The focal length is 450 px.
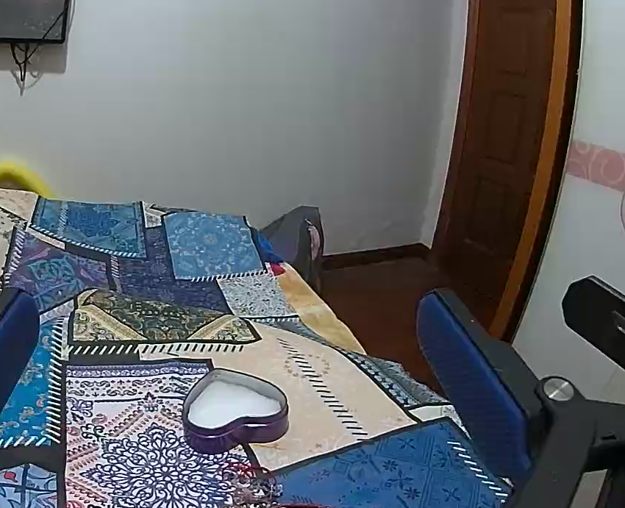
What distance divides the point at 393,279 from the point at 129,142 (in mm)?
1392

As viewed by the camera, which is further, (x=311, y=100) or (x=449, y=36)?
(x=449, y=36)

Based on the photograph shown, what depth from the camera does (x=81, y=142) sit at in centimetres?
139.6

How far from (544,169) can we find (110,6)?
1.480 meters

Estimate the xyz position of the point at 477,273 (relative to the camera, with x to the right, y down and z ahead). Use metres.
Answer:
(0.824, 0.124, 2.158)

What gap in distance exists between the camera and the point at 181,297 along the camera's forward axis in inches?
31.96

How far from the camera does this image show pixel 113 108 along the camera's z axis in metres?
1.407

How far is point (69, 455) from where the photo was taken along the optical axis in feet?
1.062

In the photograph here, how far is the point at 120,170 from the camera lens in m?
1.514

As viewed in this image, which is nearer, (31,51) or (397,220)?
(31,51)

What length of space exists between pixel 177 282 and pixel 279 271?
21.5 centimetres

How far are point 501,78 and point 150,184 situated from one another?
1640 mm

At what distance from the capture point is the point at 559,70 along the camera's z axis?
105.8cm

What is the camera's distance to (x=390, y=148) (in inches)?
83.86

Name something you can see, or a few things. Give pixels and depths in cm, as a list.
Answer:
- purple heart-shaped box (236, 409): 42.6 cm
- patterned bedspread (389, 492): 34.7 cm

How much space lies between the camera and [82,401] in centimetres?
40.7

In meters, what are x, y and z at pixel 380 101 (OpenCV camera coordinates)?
(0.329, -0.684, 1.989)

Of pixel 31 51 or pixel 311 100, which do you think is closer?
pixel 31 51
